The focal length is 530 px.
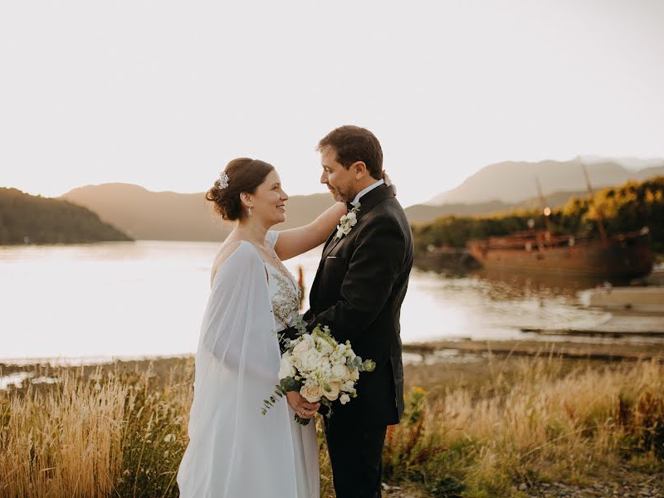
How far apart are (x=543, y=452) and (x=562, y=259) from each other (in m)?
65.2

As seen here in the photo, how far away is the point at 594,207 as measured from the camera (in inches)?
2501

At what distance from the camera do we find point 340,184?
3064 millimetres

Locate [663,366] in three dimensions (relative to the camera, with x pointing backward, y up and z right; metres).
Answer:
(-9.04, -2.00, 5.65)

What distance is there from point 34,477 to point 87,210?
240 ft

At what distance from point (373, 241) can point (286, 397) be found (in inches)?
38.2

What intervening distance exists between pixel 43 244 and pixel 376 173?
74595 mm

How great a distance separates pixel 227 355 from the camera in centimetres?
286

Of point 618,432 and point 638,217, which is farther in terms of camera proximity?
point 638,217

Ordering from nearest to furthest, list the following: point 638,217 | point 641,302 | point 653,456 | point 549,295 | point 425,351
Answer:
point 653,456 → point 425,351 → point 641,302 → point 549,295 → point 638,217

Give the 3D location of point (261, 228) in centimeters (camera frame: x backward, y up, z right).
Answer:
(-334, 13, -45)

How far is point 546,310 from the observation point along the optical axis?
29959mm

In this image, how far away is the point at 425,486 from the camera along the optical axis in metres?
4.37

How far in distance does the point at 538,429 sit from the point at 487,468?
1.04 m

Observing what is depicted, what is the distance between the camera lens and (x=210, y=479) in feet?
9.26

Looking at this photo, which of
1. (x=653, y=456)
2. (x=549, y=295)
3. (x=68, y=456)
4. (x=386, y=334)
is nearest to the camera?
(x=386, y=334)

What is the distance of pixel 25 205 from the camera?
157 feet

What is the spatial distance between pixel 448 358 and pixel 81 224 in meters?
68.0

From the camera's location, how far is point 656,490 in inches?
175

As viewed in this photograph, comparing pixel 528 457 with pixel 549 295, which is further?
pixel 549 295

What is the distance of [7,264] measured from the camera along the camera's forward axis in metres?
62.4

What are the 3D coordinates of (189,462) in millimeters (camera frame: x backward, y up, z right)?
(-2956, -1205, -803)
